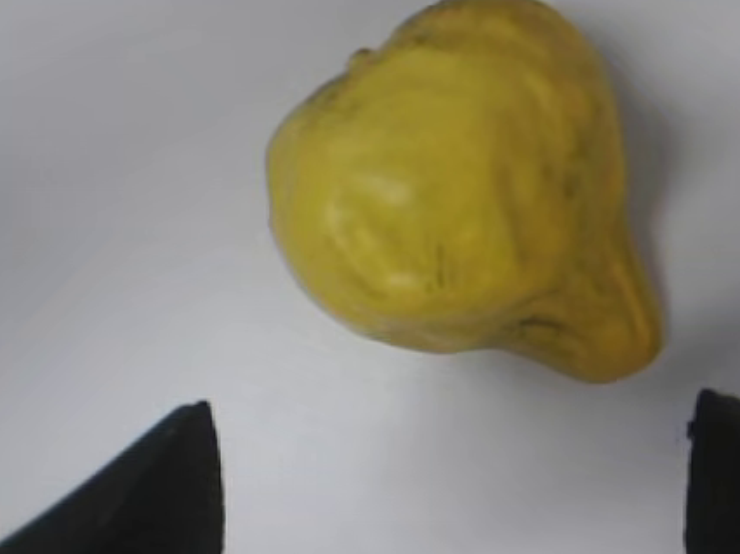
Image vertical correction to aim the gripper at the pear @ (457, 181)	up
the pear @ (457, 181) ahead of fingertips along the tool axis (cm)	2.6
